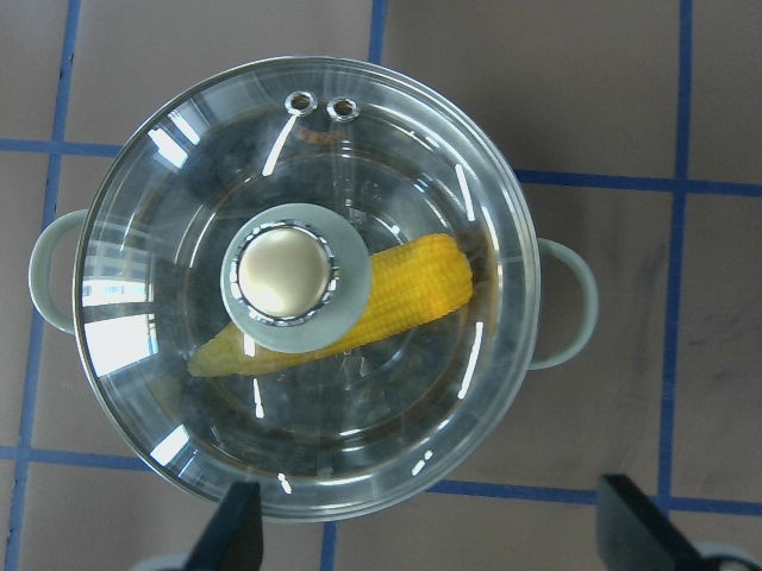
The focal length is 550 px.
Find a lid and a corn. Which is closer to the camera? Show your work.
Lid: pixel (260, 199), depth ≈ 35.7 cm
Corn: pixel (422, 276), depth ≈ 32.4 cm
Comparison: 32.4 < 35.7
Closer: corn
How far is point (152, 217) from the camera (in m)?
0.31
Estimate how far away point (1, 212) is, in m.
0.42
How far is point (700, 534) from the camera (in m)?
0.40
